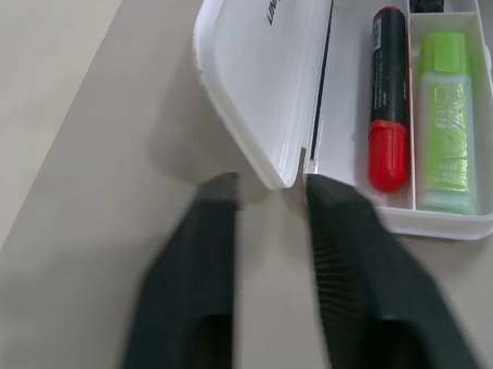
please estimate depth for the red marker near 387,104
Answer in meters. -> 0.214
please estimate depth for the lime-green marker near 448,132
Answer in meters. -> 0.202
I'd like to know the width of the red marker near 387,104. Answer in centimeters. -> 1.9
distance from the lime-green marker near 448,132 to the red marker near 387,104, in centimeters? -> 3.2
